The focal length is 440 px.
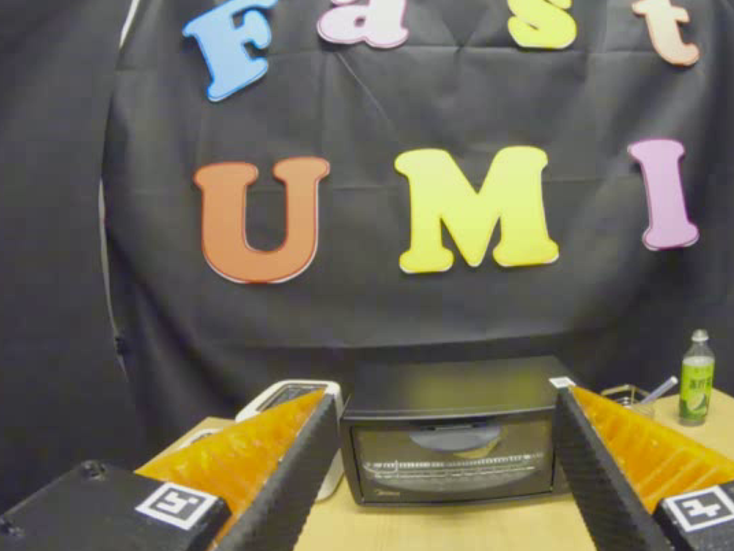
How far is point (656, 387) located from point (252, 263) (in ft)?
3.34

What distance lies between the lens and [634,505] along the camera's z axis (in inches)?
2.78

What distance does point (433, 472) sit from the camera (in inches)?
21.13

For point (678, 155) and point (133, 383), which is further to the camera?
point (133, 383)

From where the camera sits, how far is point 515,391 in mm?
578

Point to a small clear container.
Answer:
(631, 398)

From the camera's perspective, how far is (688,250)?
0.87 meters

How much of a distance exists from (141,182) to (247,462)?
106.4 cm

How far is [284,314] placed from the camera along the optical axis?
0.97 metres

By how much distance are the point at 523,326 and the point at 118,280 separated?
3.256 feet

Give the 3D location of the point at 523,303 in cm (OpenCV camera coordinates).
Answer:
(33.8, 7.6, 92.1)

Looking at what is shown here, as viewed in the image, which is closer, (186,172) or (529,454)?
(529,454)

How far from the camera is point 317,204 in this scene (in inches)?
38.10

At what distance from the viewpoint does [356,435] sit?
53.5 cm

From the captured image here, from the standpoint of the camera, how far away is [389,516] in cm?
53.8

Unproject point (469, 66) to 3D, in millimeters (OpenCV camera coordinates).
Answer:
(229, -575, 931)

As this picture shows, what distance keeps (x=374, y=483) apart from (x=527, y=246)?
2.162 feet
